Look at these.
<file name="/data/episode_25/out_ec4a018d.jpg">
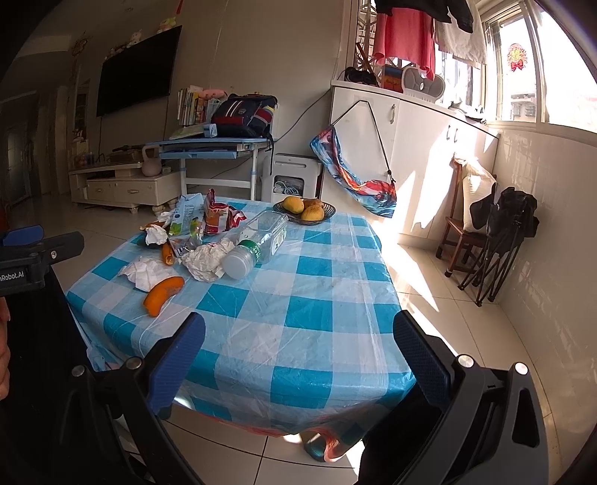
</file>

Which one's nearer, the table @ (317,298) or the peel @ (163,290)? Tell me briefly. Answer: The peel is the nearer one.
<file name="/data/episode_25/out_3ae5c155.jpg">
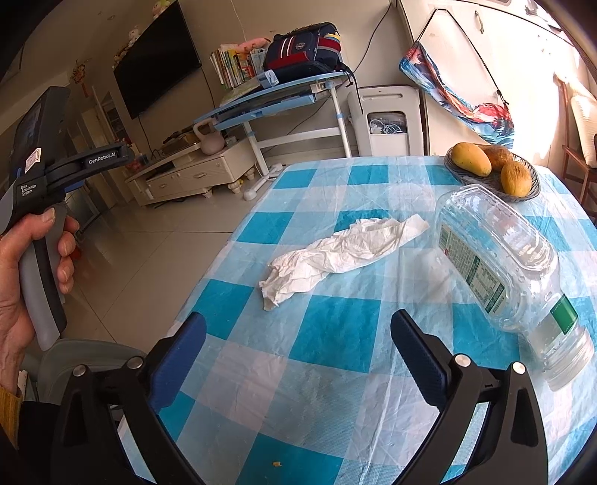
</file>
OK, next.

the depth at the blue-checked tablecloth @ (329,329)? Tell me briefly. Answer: 154 mm or so.
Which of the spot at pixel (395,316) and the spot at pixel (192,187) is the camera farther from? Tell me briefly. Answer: The spot at pixel (192,187), it's more distant.
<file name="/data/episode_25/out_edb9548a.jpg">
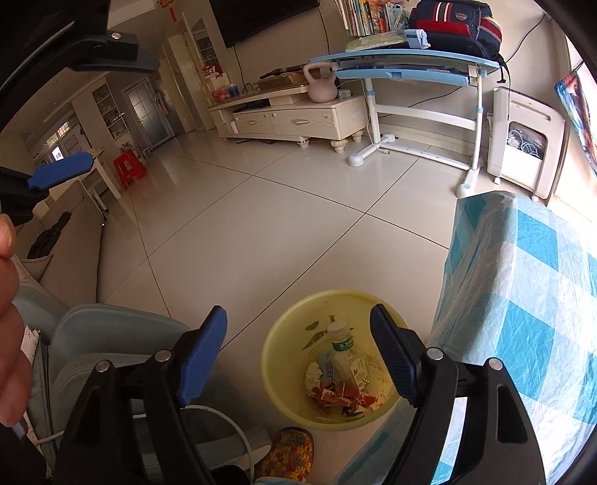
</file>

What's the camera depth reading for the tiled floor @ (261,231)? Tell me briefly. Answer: Approximately 935 mm.
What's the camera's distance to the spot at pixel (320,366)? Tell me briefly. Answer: Looks like 442 mm.
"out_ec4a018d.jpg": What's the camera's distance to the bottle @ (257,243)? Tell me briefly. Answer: Roughly 342 mm from the viewpoint.
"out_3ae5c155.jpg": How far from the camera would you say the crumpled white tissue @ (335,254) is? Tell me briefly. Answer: Around 189 mm.
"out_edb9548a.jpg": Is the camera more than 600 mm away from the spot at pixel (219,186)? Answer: Yes.
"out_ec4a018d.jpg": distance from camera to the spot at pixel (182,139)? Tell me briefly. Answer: I'd say 1153 mm.
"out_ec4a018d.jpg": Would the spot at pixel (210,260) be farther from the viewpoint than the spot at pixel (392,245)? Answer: No.
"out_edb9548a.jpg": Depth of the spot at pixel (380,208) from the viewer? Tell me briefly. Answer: The camera is 851 mm from the spot at pixel (380,208).
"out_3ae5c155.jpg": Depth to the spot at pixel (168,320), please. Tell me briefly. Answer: Around 813 mm.
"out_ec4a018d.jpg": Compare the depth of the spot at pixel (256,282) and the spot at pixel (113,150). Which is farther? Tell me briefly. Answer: I think the spot at pixel (113,150).
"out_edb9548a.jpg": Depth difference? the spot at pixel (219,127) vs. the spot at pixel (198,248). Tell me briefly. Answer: About 1106 mm further away.
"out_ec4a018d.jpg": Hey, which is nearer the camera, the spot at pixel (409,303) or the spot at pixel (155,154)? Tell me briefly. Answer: The spot at pixel (409,303), it seems.
